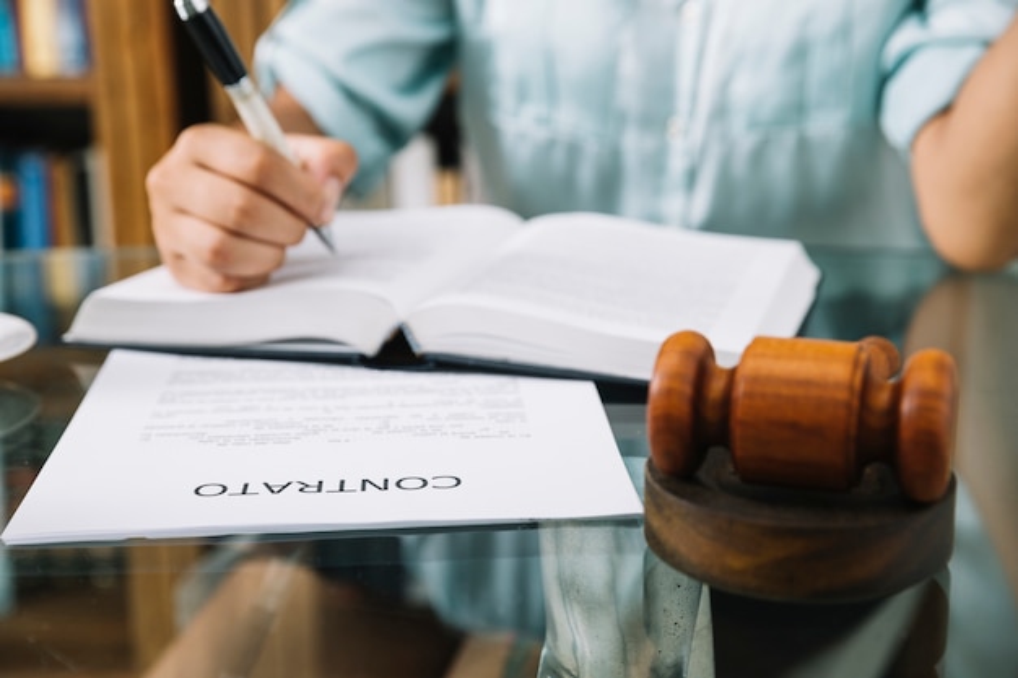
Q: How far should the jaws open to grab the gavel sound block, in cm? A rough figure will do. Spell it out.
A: Ten centimetres
